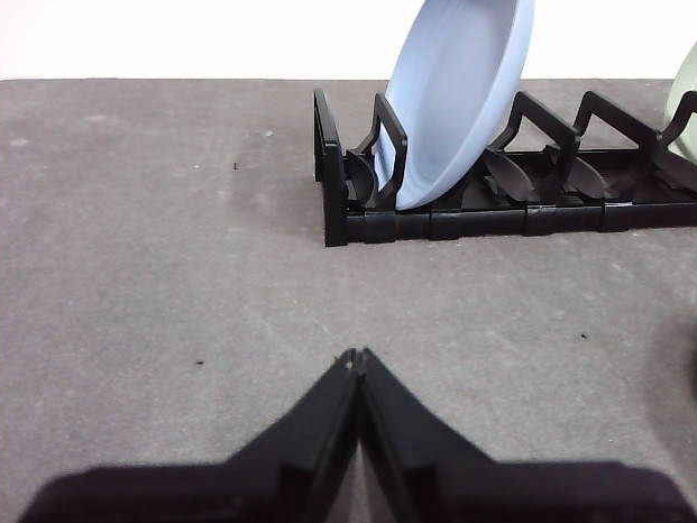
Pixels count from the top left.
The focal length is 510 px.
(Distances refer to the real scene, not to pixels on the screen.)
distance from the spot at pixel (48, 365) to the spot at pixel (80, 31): 0.528 metres
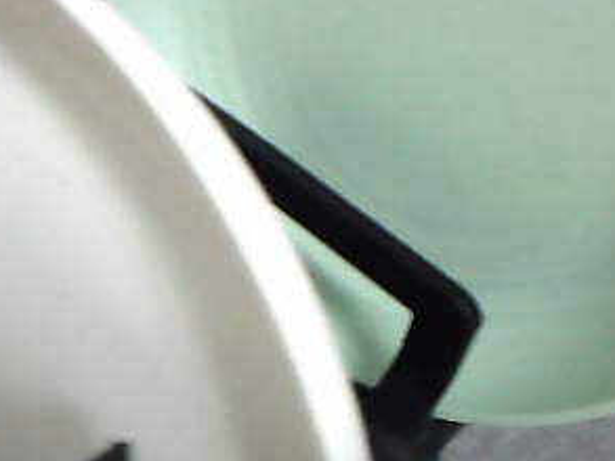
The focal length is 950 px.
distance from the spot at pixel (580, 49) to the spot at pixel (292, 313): 0.135 metres
